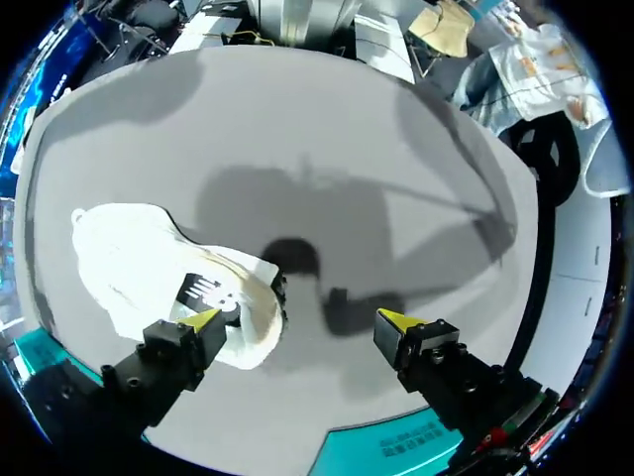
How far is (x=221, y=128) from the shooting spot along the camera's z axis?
211 millimetres

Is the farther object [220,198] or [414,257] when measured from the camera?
[414,257]

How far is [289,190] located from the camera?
229mm

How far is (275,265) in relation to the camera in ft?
0.72

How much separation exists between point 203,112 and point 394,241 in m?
0.29

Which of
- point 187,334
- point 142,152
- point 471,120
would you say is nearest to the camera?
point 187,334

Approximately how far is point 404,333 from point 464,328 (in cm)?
35.6

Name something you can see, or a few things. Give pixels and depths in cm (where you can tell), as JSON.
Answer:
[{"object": "shoe", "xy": [150, 269]}, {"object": "dark table", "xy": [327, 149], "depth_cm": 23.4}]

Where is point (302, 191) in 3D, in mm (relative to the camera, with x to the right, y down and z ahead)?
(-9, -51, 232)

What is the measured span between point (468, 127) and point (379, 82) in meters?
0.20

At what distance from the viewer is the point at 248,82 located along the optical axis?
211mm

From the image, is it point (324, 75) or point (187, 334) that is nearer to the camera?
point (187, 334)

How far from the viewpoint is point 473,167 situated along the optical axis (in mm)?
278

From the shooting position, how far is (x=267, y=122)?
0.721ft

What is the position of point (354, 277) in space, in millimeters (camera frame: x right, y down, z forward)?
(52, 48, 247)

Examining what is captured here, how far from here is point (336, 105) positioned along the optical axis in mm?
232

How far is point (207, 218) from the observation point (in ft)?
0.71

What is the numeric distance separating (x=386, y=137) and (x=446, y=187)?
12.2cm
